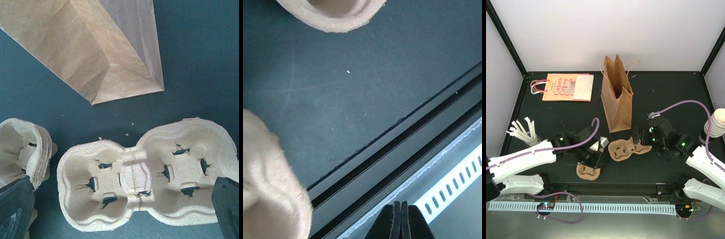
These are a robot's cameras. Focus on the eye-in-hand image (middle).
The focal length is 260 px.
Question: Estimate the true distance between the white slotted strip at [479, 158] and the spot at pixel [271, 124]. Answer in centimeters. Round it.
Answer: 23

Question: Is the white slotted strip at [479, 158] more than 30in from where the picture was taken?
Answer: No.

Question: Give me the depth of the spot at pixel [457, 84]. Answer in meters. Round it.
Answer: 0.27

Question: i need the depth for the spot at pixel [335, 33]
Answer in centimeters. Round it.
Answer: 21

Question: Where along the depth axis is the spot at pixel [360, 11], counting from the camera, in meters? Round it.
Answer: 0.17

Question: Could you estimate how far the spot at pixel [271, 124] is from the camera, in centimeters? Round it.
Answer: 20

